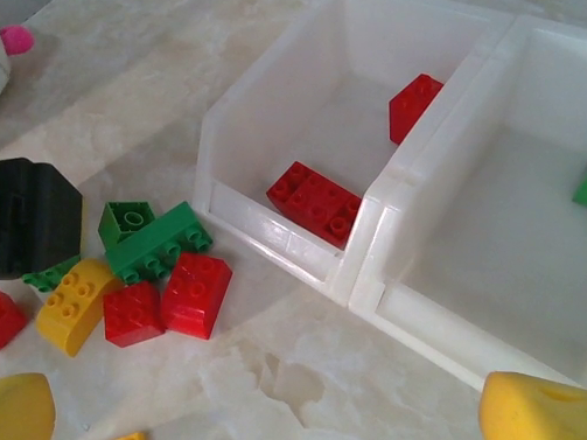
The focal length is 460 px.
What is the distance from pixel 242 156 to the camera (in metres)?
0.301

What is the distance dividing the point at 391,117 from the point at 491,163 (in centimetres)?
7.1

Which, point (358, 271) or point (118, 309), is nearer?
point (358, 271)

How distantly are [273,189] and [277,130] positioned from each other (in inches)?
1.83

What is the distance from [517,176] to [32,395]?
29.1cm

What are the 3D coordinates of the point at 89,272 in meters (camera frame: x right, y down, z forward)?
(-0.138, 0.036, 0.302)

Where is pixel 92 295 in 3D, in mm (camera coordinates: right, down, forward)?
(-131, 50, 291)

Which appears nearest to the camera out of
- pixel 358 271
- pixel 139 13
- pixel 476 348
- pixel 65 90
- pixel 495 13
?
pixel 476 348

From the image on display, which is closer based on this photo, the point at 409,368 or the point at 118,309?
the point at 409,368

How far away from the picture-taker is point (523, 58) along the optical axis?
0.852 ft

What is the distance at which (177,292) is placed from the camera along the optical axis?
0.916 feet

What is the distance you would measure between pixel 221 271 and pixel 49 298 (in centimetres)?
11.8

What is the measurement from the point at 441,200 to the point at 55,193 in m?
0.213

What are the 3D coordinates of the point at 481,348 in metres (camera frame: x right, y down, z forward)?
(0.085, 0.058, 0.212)

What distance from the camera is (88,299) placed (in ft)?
0.953

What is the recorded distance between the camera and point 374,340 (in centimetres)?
26.5

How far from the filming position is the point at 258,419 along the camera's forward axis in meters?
0.254

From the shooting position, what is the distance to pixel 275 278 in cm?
29.6

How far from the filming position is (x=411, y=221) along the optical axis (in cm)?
23.1

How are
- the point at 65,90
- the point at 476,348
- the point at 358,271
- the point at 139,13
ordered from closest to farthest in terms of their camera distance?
the point at 476,348 < the point at 358,271 < the point at 65,90 < the point at 139,13

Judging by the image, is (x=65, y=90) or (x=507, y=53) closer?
(x=507, y=53)

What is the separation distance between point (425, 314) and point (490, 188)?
113 mm

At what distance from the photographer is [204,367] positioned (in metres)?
0.275
